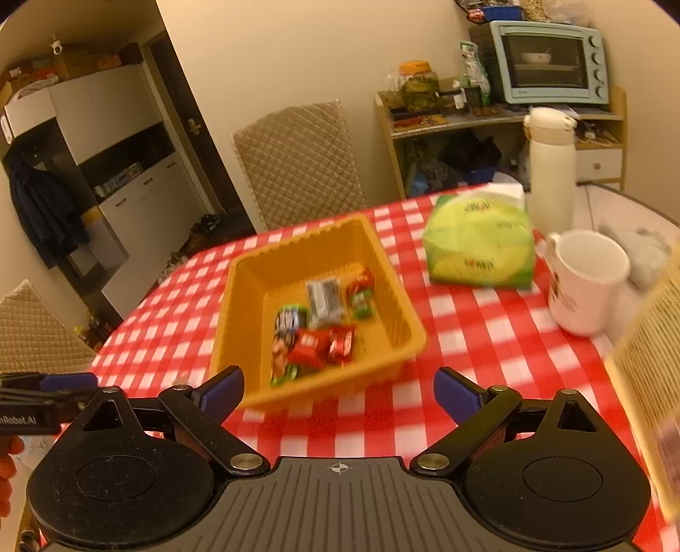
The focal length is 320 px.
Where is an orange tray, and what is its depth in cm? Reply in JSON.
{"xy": [267, 278], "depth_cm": 48.3}
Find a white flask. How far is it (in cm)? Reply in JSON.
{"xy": [548, 129], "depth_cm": 28.7}
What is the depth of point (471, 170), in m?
1.072
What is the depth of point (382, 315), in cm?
37.6
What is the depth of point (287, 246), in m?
0.466
